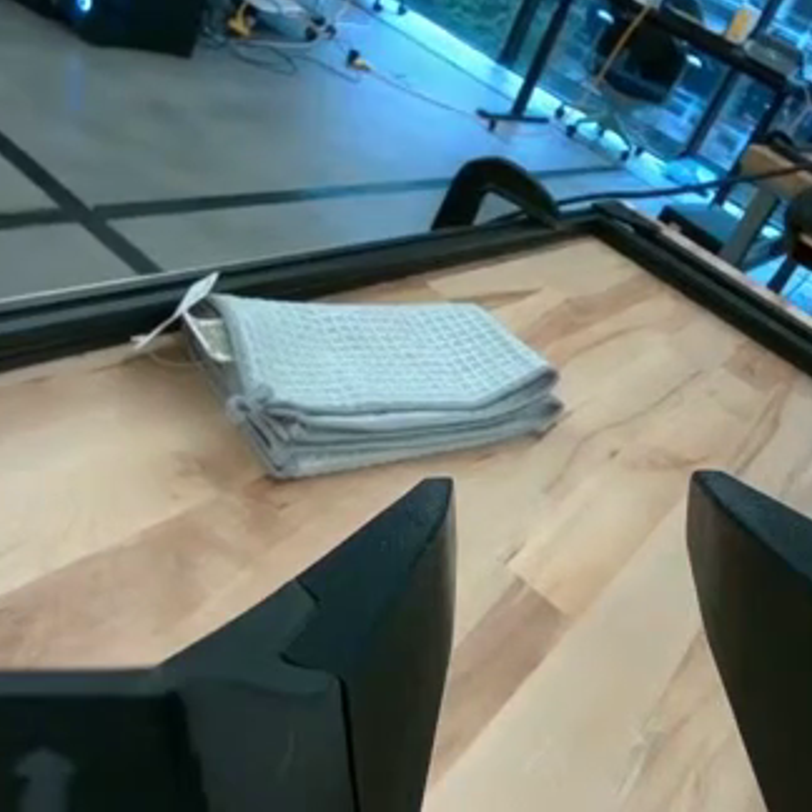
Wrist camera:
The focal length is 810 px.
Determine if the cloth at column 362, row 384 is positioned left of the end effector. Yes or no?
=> Yes.
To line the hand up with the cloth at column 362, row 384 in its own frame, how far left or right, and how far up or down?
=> Left: 7.3cm / down: 8.1cm.
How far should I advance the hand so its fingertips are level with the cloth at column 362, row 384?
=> 25.9cm.
